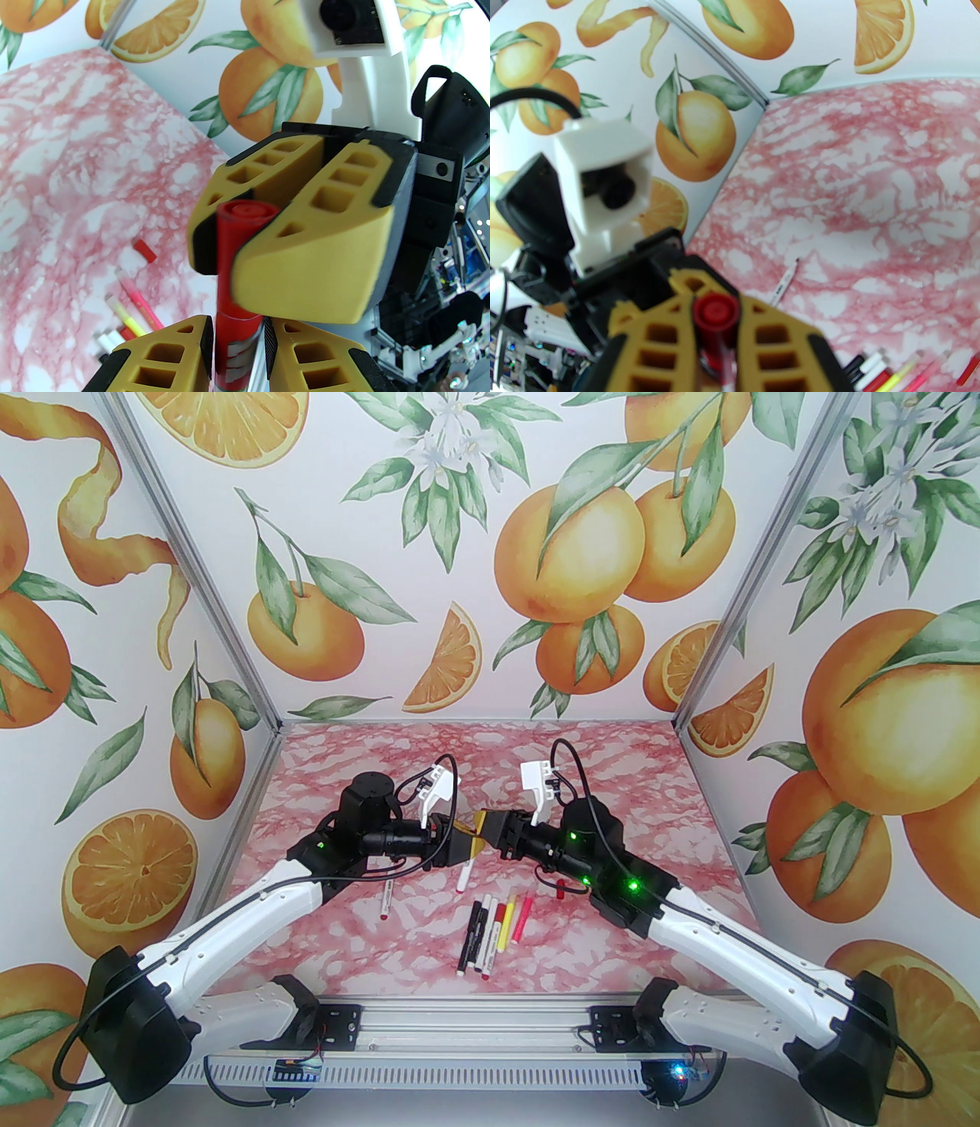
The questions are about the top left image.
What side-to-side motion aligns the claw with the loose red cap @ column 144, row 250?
Left: 4.9 inches

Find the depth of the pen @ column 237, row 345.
2.8 inches

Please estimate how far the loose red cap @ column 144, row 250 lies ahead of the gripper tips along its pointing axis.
9.1 inches

